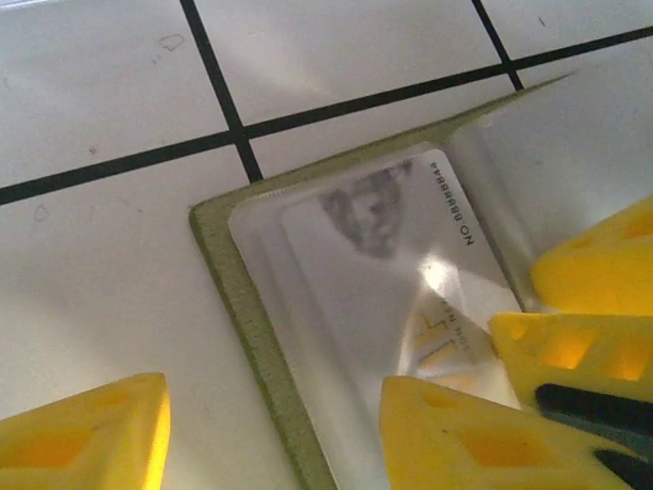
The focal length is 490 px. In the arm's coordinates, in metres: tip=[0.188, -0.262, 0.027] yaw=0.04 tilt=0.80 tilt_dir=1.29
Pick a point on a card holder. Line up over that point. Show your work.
Card holder: pixel (228, 271)
Spot straight below the gripper: (245, 393)
Offset right in the picture: about -0.005 m
Offset up in the picture: about 0.027 m
Picture right, in the arm's axes = (cos(yaw), sin(yaw)) = (cos(0.04), sin(0.04)) = (0.999, 0.040)
Picture up, in the arm's axes = (-sin(yaw), cos(yaw)) = (-0.040, 0.999)
Move = offset right * picture right + offset up * picture up = -0.005 * (0.999, 0.040) + 0.027 * (-0.040, 0.999) = (-0.006, 0.027) m
Goal = tip + move = (0.188, -0.262) + (-0.006, 0.027) = (0.182, -0.235) m
Distance to move = sqrt((-0.006)^2 + 0.027^2) = 0.028 m
Lined up to begin with (within 0.02 m)? 0.028 >= 0.02, so no
